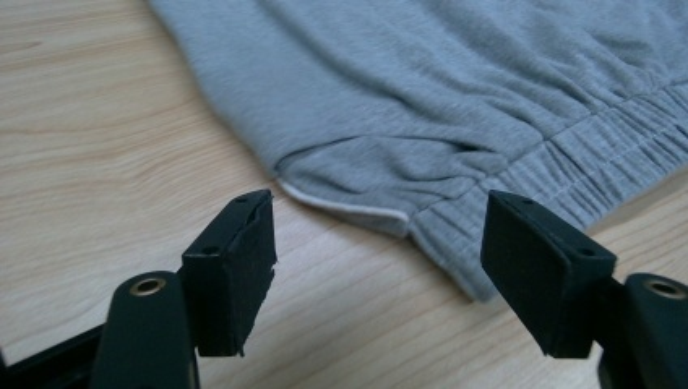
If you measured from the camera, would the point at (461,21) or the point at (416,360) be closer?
the point at (416,360)

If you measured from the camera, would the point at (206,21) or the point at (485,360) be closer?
the point at (485,360)

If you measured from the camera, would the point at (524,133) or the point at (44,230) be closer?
the point at (44,230)

